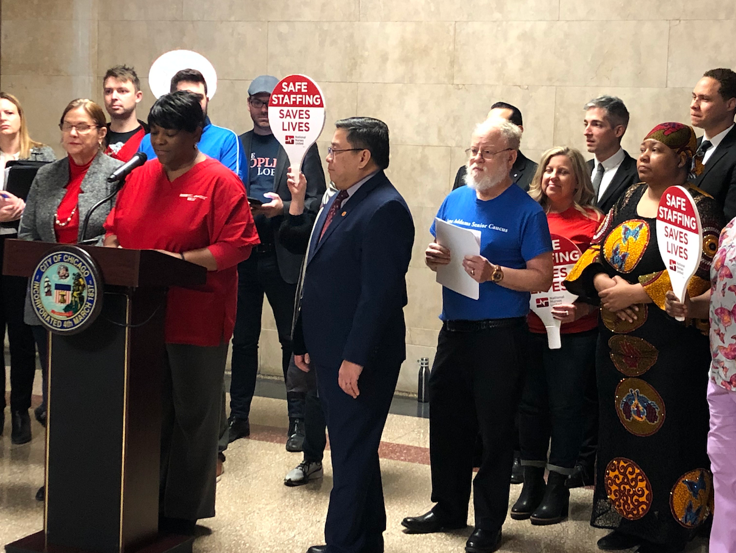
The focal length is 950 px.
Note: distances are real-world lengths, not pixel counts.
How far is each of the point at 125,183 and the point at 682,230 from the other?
6.61ft

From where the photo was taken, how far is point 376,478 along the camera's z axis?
3376 mm

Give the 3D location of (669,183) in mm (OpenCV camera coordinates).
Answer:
(1083, -333, 3386)

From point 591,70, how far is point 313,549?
11.6 feet

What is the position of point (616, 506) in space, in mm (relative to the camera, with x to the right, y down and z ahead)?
(948, 876, 3594)

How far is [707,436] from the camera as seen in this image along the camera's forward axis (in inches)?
134

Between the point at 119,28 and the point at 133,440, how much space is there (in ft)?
14.7

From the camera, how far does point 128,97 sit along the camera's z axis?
182 inches

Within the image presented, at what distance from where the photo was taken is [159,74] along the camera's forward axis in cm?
499

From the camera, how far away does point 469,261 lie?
11.1 ft

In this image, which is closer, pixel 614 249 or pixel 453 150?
pixel 614 249

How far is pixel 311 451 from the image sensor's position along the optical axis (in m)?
4.37

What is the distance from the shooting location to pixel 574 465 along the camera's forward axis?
3995 mm

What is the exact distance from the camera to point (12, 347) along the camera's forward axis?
483 cm

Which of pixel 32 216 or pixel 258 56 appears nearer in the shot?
pixel 32 216

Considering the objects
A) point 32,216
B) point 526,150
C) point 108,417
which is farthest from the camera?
point 526,150

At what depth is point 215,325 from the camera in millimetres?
3445

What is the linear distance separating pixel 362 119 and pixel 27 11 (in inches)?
186

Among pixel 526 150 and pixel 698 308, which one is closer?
pixel 698 308

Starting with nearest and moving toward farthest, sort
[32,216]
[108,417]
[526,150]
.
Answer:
1. [108,417]
2. [32,216]
3. [526,150]

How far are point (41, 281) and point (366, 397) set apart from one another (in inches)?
44.4

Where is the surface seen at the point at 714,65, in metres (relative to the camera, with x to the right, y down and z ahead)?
(1.99, -1.21, 5.40)

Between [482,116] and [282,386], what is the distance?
221cm
